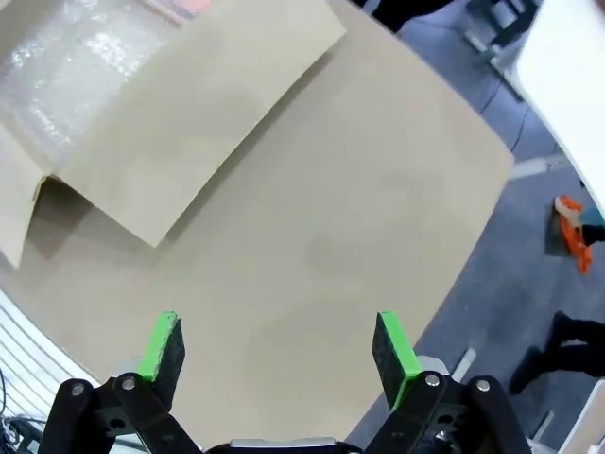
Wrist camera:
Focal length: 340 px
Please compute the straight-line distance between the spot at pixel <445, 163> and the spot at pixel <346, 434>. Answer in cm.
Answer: 39.0 centimeters
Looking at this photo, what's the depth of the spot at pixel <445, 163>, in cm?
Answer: 43.8 centimeters
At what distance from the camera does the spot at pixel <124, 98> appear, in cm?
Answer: 26.4 centimeters
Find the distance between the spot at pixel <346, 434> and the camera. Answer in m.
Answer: 0.398 meters
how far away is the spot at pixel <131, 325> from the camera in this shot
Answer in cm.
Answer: 35.1 centimeters
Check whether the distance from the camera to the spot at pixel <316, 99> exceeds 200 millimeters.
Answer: yes
